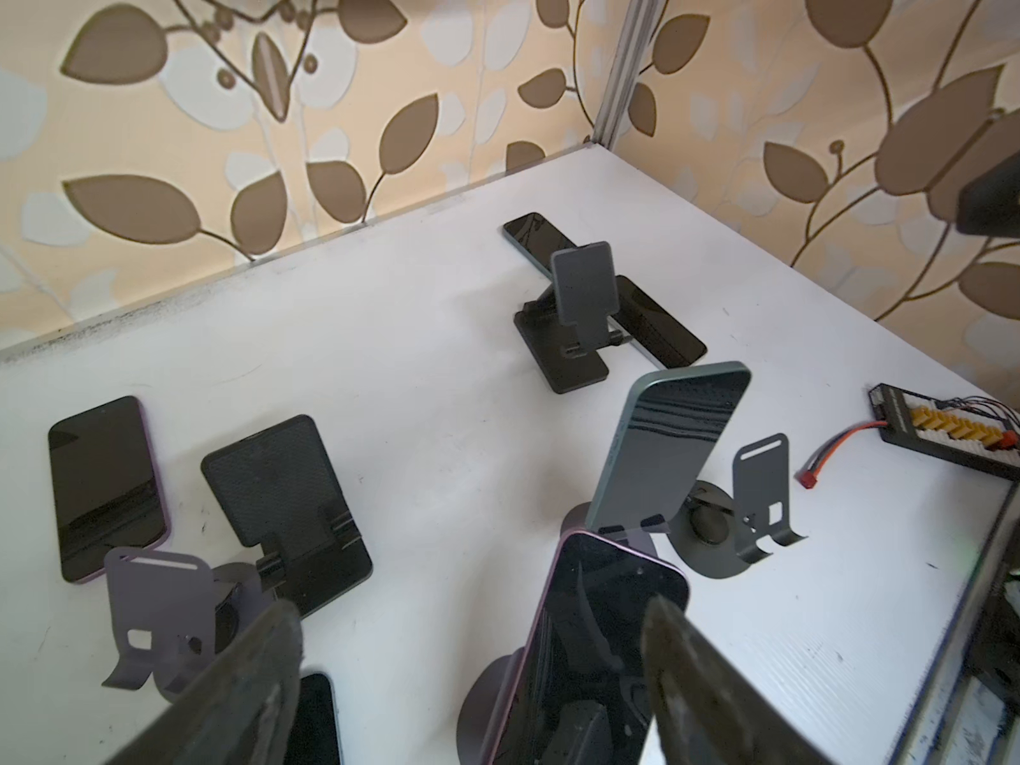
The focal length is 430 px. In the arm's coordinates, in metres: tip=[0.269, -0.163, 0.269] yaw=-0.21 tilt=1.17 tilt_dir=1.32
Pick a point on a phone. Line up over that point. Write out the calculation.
Phone: at (104, 479)
Spot straight below the gripper: (440, 717)
Error right in the picture: about -0.288 m
Error up in the picture: about 0.147 m
Picture right, in the arm's axes = (cos(yaw), sin(yaw)) = (cos(-0.21), sin(-0.21)) = (0.978, -0.208)
Picture up, in the arm's axes = (-sin(yaw), cos(yaw)) = (0.208, 0.978)
Move = error right * picture right + error up * picture up = -0.288 * (0.978, -0.208) + 0.147 * (0.208, 0.978) = (-0.251, 0.204) m
Target = tip + move = (0.269, -0.163) + (-0.251, 0.204) = (0.018, 0.041) m
Distance to move = sqrt((-0.251)^2 + 0.204^2) = 0.323 m
Lined up before the move (within 0.02 m)? 0.323 >= 0.02, so no
